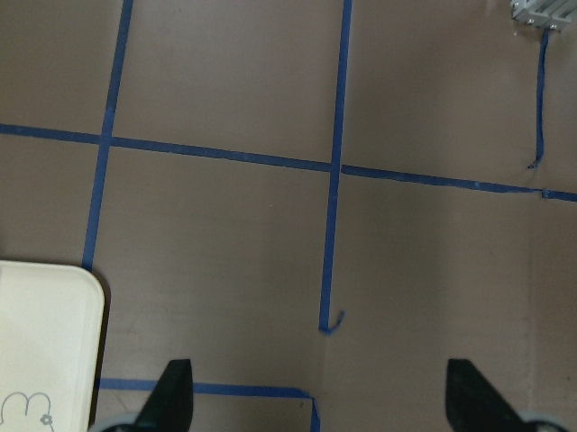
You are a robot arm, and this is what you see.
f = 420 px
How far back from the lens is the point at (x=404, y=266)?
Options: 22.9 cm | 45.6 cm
45.6 cm
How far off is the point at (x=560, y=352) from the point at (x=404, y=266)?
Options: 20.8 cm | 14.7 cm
20.8 cm
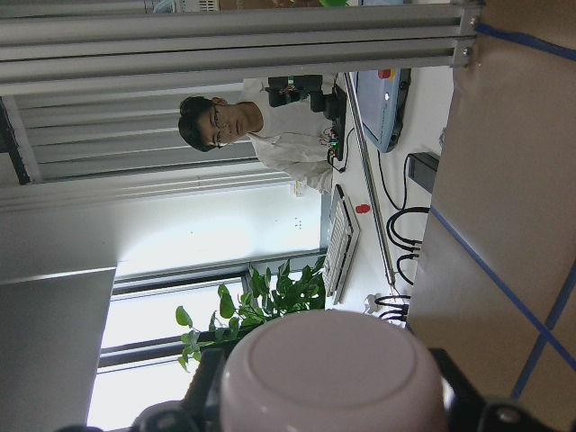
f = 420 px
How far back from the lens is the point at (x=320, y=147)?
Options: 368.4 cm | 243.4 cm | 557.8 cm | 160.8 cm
160.8 cm
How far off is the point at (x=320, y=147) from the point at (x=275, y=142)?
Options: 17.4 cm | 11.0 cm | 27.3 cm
17.4 cm
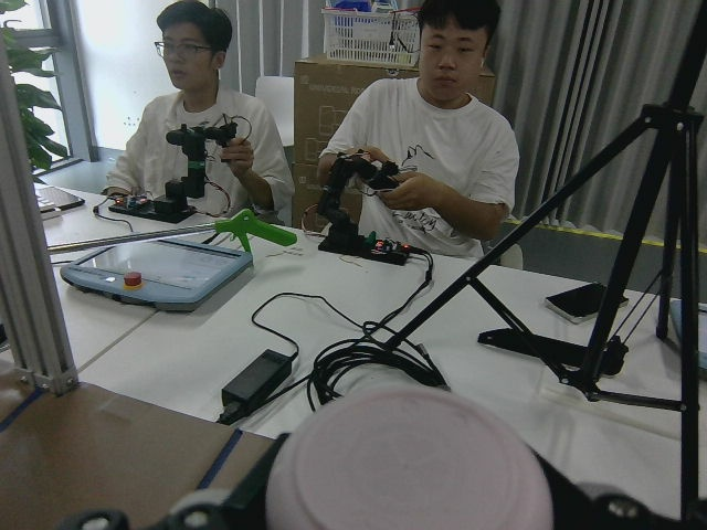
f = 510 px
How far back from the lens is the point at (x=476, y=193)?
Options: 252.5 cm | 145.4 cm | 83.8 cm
145.4 cm
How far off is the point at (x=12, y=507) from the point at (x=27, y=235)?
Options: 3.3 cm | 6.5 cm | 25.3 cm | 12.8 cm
25.3 cm
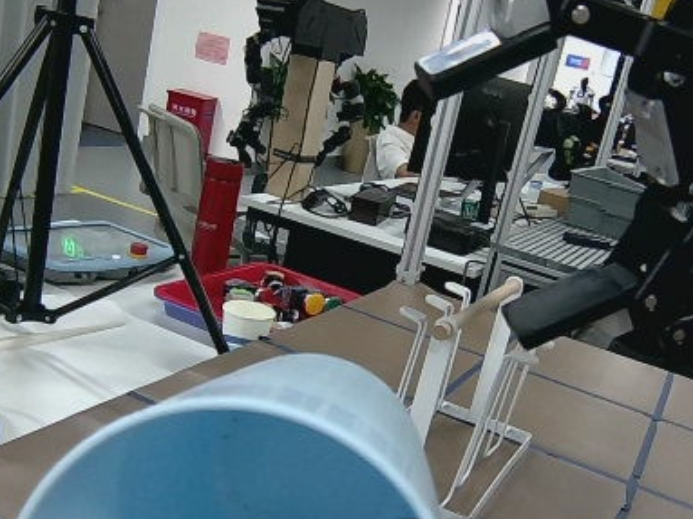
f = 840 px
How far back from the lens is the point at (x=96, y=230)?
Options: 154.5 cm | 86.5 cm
154.5 cm
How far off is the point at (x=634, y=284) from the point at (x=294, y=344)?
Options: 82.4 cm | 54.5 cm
82.4 cm
